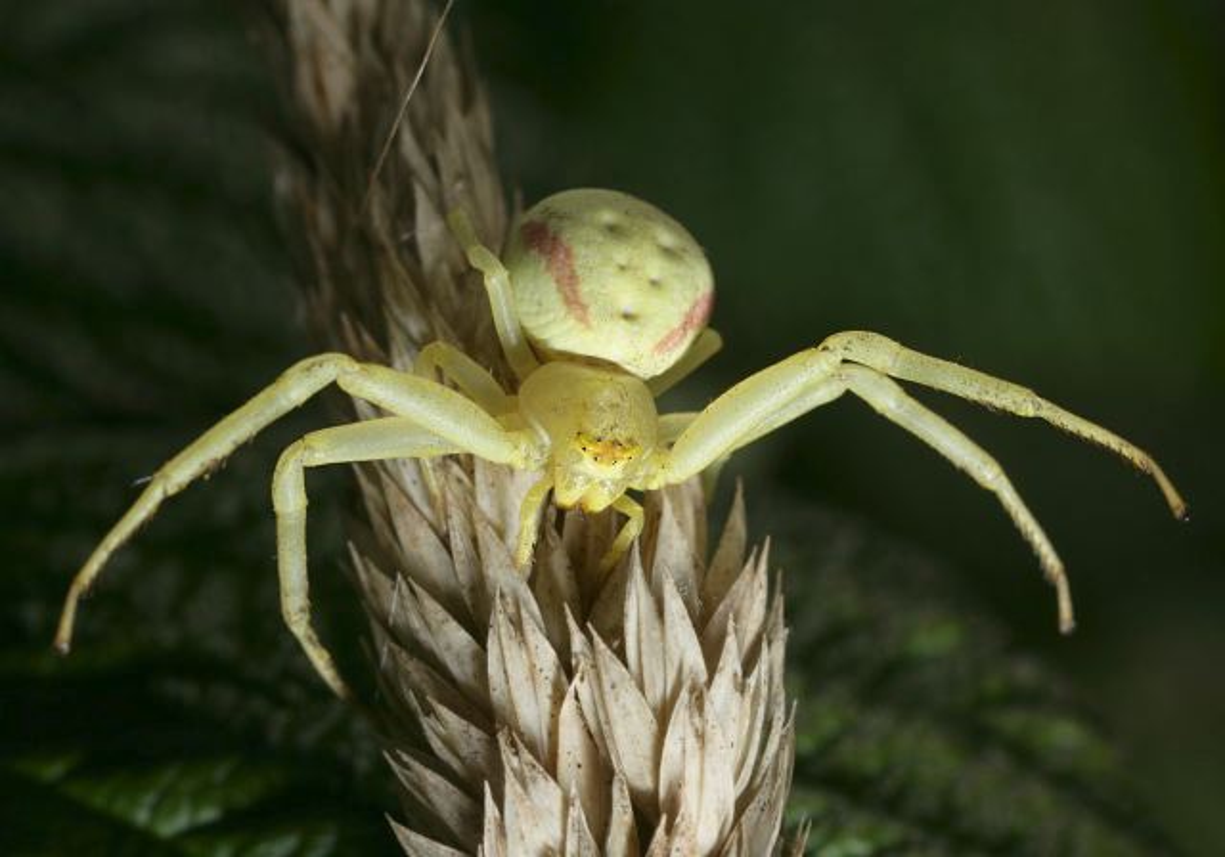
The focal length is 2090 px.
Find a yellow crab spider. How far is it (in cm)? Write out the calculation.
Location: (592, 396)
Opposite edges: (163, 465), (1151, 458)
Apparent size = sqrt((1151 - 163)^2 + (465 - 458)^2) = 988 px
Physical size: about 2.2 cm
Depth = focal length * physical size / apparent size = 2090 * 2.2 / 988 = 4.7 cm
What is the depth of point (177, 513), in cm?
5.4
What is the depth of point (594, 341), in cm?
4.7
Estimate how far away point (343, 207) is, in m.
0.050
